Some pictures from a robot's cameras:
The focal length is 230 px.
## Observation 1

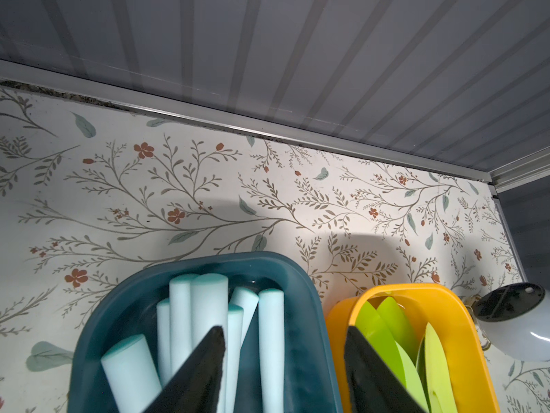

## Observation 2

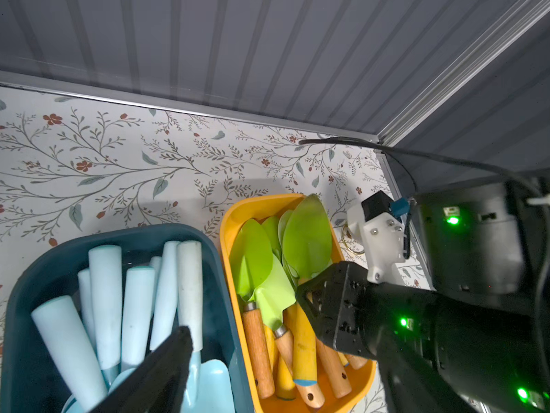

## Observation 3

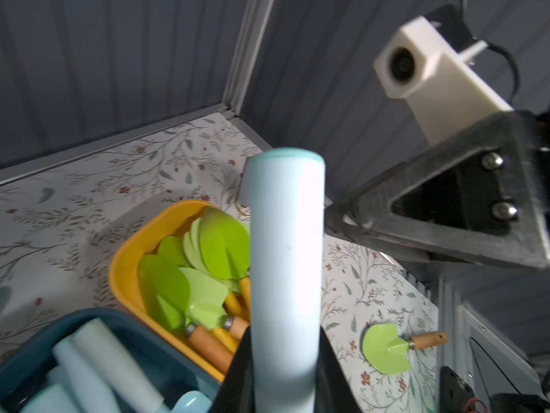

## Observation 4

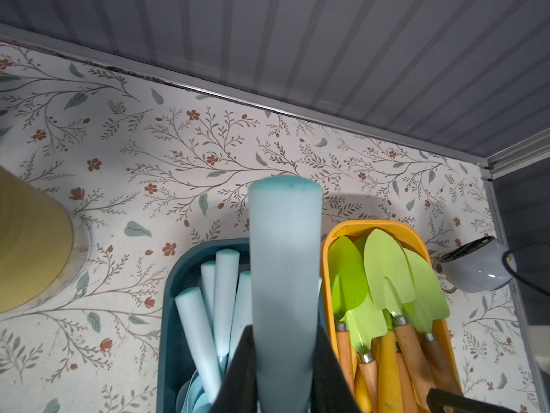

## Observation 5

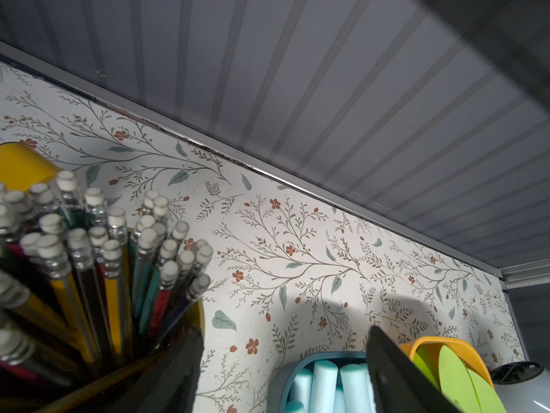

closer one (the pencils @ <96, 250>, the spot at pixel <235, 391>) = The pencils @ <96, 250>
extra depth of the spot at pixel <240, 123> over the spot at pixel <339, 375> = 12.4 centimetres
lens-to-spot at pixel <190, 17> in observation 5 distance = 27.2 centimetres
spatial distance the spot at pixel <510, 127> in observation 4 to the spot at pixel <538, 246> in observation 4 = 23.6 centimetres
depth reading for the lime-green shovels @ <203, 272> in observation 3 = 31.7 centimetres
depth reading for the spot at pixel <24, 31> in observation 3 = 27.7 centimetres
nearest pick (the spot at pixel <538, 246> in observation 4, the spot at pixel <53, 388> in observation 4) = The spot at pixel <53, 388> in observation 4
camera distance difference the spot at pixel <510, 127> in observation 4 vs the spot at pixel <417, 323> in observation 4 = 16.1 centimetres
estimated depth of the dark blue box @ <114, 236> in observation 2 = 23.3 centimetres
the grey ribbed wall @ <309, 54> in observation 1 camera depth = 25.3 centimetres
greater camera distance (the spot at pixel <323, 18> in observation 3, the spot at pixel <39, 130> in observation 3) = The spot at pixel <323, 18> in observation 3
